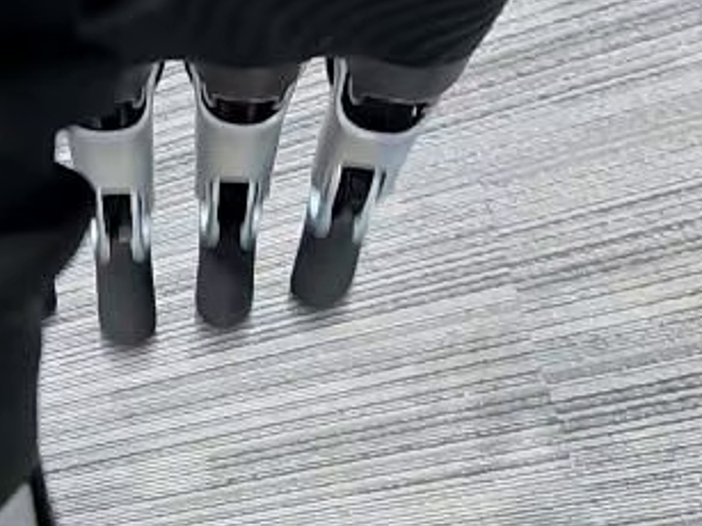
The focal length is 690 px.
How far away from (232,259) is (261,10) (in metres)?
0.11

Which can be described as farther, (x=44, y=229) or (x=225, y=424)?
(x=225, y=424)

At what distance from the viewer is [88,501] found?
550 millimetres

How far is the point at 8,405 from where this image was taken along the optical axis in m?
0.06

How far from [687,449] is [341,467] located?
9.40 inches

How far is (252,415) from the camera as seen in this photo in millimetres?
562

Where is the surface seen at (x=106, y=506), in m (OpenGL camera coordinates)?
(-0.205, -0.209, -0.549)

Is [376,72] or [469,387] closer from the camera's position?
[376,72]

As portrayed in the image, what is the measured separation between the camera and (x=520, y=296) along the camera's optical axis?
22.69 inches

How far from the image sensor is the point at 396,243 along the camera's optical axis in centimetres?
59.3

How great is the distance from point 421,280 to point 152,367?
23.8 cm

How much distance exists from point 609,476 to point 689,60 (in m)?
0.33

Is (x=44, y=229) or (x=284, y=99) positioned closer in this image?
(x=44, y=229)

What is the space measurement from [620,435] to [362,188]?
0.46 metres

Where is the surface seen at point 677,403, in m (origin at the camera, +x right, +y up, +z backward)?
(0.226, -0.102, -0.553)

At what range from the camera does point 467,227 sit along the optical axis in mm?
593

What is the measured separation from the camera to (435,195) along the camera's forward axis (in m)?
0.60

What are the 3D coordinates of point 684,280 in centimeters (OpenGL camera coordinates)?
(23.7, -1.5, -57.5)

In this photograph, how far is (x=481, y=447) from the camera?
0.55 meters

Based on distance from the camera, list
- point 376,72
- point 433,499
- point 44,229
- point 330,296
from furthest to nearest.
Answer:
point 433,499 > point 330,296 > point 376,72 > point 44,229

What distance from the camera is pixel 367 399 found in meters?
0.56

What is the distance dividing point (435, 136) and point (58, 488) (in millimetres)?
444

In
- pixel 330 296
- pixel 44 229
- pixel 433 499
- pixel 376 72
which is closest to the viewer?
pixel 44 229
